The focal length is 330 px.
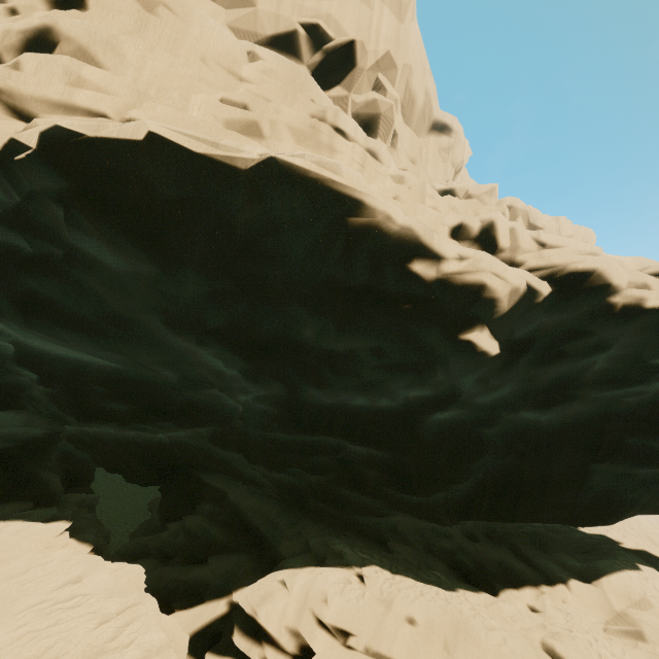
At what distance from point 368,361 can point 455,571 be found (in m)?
8.67

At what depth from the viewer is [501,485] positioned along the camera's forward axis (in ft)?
37.8

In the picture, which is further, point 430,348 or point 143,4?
point 143,4

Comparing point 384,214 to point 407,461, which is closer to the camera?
point 384,214

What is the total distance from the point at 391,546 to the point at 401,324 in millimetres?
9287

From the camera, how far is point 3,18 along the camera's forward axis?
7.61 metres

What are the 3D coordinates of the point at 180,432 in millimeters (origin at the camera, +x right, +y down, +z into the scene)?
(-5962, 4147, 13203)

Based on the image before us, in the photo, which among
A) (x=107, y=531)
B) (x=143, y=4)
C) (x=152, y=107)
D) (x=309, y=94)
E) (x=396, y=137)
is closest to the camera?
(x=152, y=107)

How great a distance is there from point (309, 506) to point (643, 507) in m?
12.9

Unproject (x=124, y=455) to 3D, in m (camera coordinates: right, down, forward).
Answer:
(-9.16, 5.62, 14.69)

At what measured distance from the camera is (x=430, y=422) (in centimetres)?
959

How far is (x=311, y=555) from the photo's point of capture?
30.7ft

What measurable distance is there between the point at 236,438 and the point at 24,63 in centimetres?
1040

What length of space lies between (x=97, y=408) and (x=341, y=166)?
10571mm

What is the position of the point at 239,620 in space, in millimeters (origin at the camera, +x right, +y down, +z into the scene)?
(-1893, 6111, 6922)

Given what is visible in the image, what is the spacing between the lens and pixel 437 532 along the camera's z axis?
13125mm

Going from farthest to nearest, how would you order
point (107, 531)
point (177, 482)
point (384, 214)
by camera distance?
point (177, 482), point (107, 531), point (384, 214)

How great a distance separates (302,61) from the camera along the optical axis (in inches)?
666

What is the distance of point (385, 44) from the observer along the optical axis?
1752 cm

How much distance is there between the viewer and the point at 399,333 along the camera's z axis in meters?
6.75

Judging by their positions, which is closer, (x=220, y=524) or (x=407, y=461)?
(x=407, y=461)

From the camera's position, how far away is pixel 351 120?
32.6 ft

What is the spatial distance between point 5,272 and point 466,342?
30.3 feet
